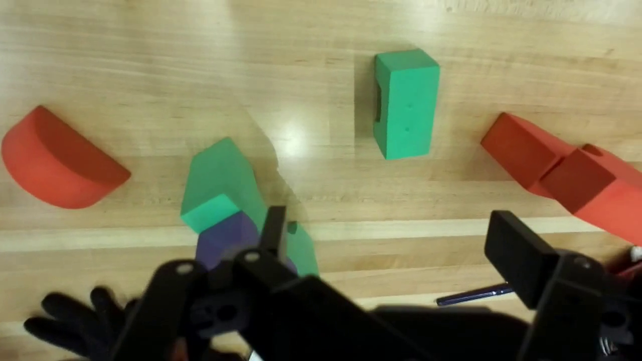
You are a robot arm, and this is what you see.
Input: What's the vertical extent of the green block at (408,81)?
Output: 41 millimetres
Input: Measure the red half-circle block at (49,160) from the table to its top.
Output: 42 millimetres
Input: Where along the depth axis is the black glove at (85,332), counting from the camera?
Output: 395 millimetres
